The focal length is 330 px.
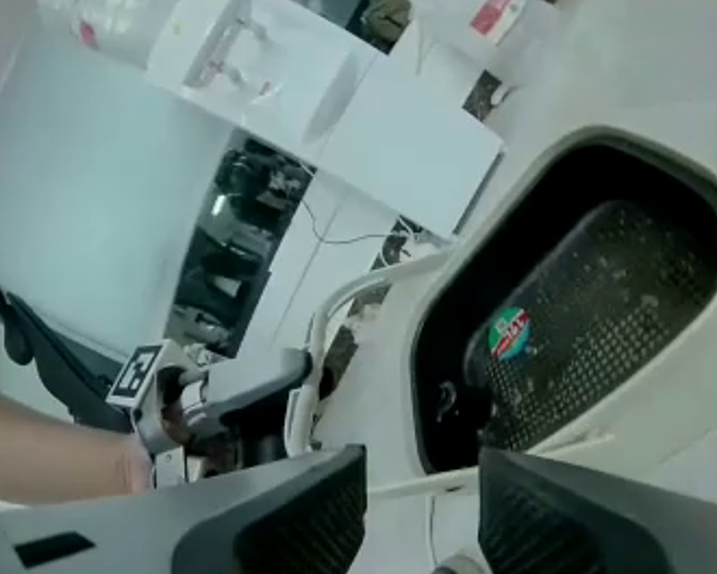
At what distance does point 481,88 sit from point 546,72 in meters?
0.259

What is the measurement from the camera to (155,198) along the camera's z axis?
131.1cm

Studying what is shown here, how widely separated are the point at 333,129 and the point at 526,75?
2.012ft

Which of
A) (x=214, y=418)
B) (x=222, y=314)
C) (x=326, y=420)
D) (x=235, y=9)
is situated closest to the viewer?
(x=214, y=418)

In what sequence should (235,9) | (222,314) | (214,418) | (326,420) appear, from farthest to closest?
1. (222,314)
2. (326,420)
3. (235,9)
4. (214,418)

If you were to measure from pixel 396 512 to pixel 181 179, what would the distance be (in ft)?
4.618

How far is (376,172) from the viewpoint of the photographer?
742 millimetres

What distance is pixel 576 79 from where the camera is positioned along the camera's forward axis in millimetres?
584

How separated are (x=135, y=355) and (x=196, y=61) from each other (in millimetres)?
665

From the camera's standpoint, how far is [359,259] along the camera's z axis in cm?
110.1

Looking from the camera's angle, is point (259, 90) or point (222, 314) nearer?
point (259, 90)

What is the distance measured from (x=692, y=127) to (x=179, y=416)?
2.201 ft

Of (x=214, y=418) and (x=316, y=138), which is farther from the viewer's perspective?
(x=316, y=138)

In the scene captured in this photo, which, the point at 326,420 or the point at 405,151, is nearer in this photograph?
the point at 405,151

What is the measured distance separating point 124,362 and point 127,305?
0.922 ft

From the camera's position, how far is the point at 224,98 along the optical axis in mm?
669

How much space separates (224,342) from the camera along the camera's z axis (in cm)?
152.8

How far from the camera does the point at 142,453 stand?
216 mm

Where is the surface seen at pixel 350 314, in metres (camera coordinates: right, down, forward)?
(-0.028, 0.095, 1.151)

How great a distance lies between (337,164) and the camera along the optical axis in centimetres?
72.7

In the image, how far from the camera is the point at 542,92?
2.326 ft

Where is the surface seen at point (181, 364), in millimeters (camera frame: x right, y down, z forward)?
(-145, 61, 256)

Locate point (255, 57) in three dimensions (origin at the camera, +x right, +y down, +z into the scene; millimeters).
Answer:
(-246, -504, 647)
